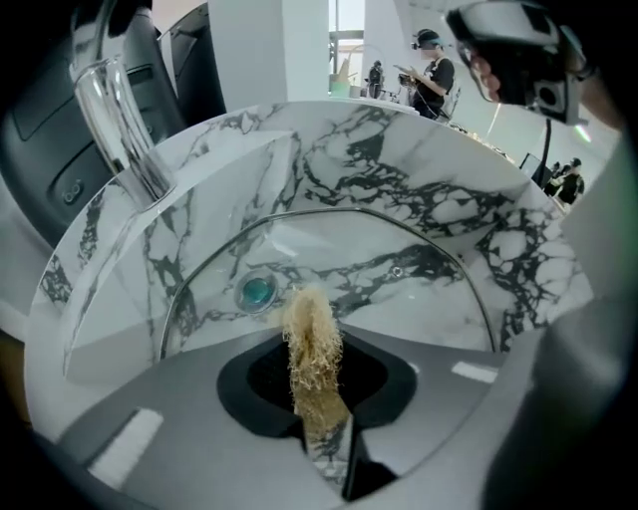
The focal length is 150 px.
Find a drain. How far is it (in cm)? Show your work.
Location: (255, 291)
Endpoints: (239, 308), (272, 274)
Apparent span = √((272 − 239)² + (308 − 274)²) = 47 px
Real span ≈ 6.0 cm
Depth = focal length × real span / apparent span = 150 × 6.0 / 47 = 19.1 cm
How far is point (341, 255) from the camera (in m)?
0.208
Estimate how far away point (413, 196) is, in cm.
18.3
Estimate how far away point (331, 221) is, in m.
0.246
